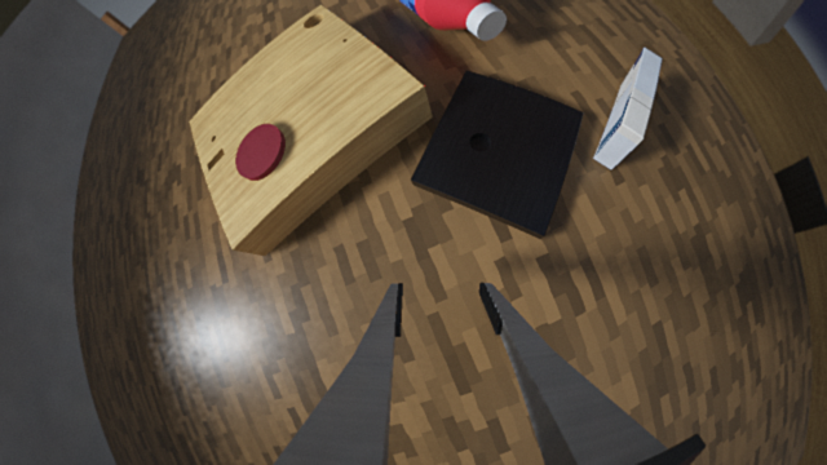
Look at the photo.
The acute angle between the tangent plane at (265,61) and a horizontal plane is 0 degrees.
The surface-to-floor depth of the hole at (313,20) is 1.0 centimetres.
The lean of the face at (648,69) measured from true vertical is 89 degrees.
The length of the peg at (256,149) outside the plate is 0.6 centimetres.
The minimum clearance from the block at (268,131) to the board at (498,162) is 1.1 centimetres.
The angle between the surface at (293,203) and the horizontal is 90 degrees.
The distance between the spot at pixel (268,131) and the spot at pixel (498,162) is 16.5 centimetres.
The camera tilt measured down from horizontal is 75 degrees.
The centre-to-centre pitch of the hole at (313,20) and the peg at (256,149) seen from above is 14.0 centimetres.
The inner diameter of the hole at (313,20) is 2.1 centimetres.
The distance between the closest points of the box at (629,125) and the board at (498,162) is 1.8 centimetres.
